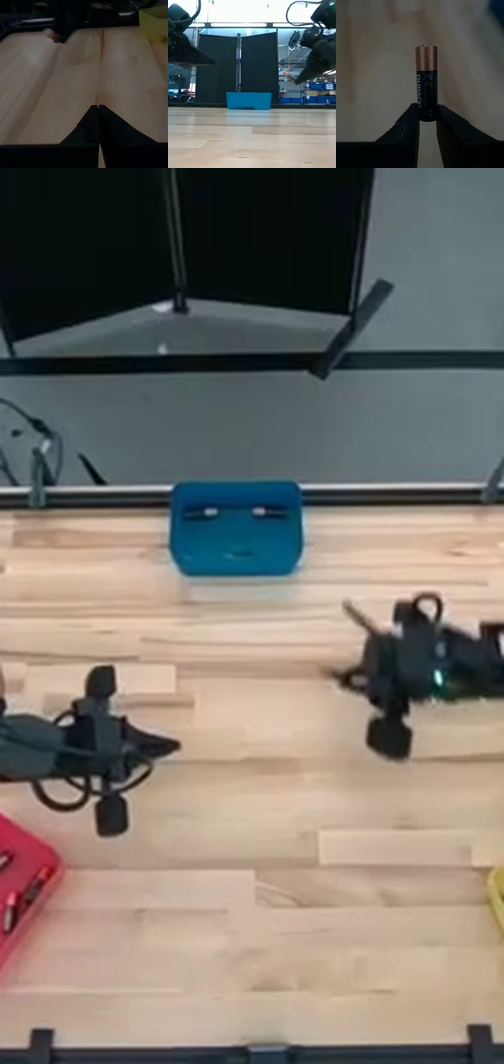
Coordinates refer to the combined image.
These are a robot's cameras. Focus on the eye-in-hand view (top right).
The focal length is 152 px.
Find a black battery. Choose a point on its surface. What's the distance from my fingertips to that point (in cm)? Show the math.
Where the fingertips would meet: at (426, 111), depth ≈ 10.9 cm
Black battery: at (425, 79), depth ≈ 9.5 cm
Ahead = object depth − fingertip depth = 9.5 − 10.9 = -1.4 cm
Right of the fingertips ≈ -0.2 cm
Down from the fingertips ≈ -2.2 cm
Distance = √(ahead² + right² + down²) = √((-1.4)² + (-0.2)² + (-2.2)²) = 2.6 cm
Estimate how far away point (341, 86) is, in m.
0.203
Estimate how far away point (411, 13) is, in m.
0.282
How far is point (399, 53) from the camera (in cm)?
23.5
